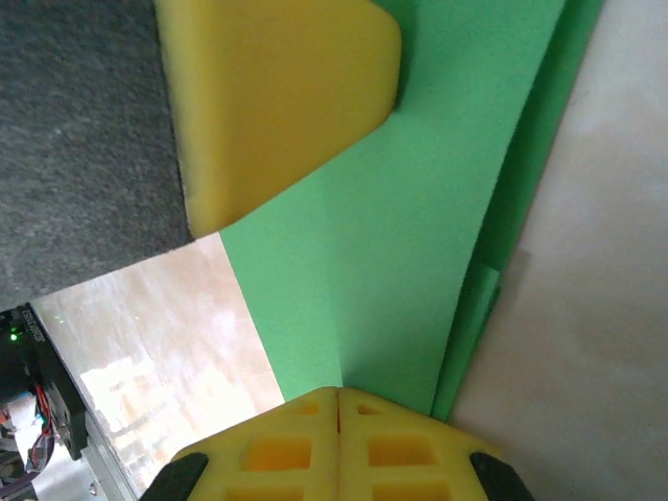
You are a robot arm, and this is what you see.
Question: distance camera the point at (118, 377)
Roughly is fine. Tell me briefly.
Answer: 0.22 m from the camera.

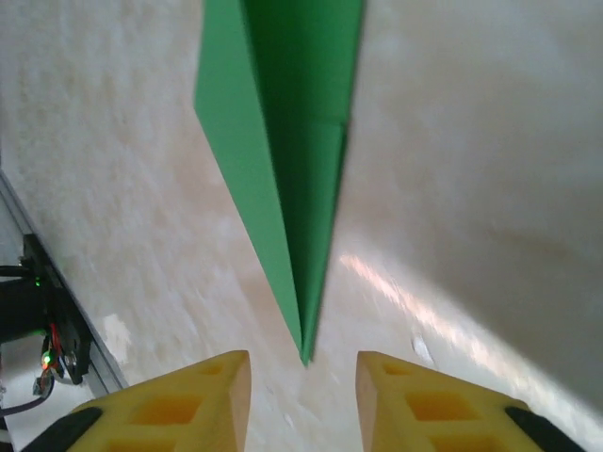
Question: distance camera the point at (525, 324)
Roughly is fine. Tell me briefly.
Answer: 0.10 m from the camera.

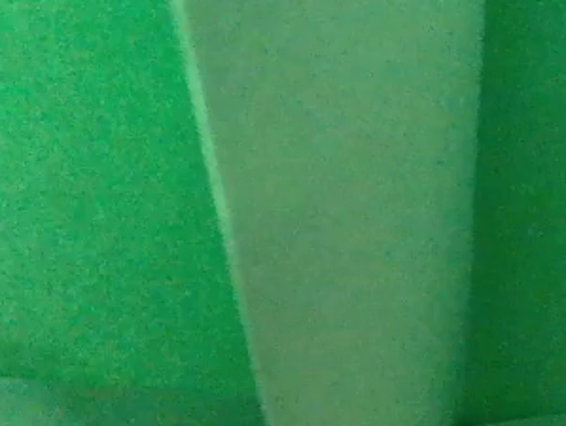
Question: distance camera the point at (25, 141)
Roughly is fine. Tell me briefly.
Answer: 0.08 m from the camera.

